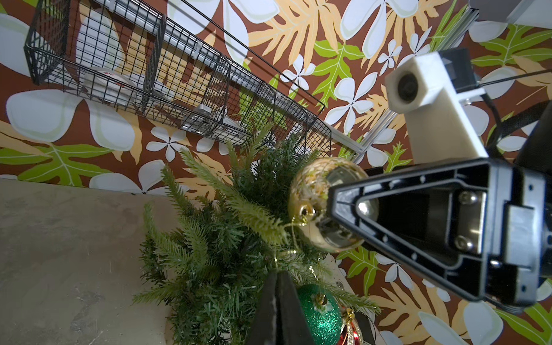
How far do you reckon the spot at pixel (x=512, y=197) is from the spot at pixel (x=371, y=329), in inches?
28 in

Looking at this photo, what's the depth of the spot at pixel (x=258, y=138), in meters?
0.27 m

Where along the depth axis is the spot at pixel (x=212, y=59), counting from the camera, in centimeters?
41 cm

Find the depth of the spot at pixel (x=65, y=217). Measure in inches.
16 in

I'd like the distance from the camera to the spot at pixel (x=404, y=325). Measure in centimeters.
68 cm

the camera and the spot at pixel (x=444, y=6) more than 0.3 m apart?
Yes

